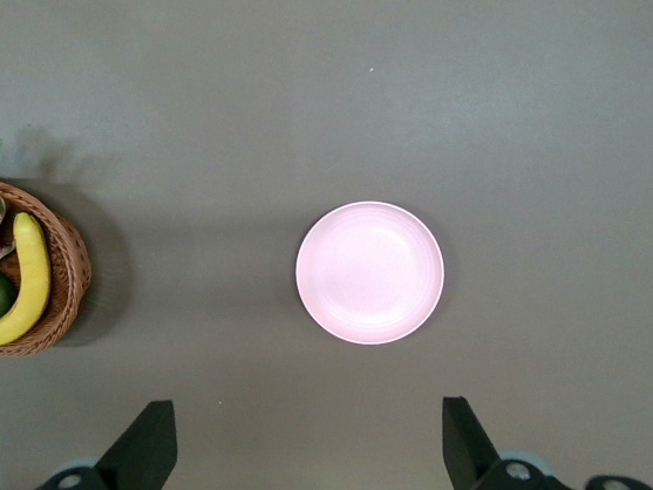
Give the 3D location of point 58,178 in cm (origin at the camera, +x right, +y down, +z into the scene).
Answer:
(-38.3, -9.5, 65.3)

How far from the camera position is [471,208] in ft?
1.95

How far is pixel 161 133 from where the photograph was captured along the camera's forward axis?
0.62 m

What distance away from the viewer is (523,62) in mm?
552

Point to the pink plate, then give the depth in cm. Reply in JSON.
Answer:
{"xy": [371, 273], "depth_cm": 61.5}

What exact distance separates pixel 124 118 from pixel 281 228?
262 mm

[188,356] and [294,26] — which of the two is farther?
[188,356]

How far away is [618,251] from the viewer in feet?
1.91

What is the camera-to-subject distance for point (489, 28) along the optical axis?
1.801ft

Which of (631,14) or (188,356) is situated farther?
(188,356)

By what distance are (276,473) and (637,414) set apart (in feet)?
1.76

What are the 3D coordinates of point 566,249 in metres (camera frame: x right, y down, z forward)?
(0.319, 0.005, 0.590)

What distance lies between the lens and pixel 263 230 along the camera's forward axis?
63.3cm

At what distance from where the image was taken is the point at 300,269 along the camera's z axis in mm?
613

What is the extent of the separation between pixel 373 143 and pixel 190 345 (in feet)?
1.30

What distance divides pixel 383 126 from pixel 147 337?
1.516ft

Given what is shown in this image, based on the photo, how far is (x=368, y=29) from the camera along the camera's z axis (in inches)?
22.28
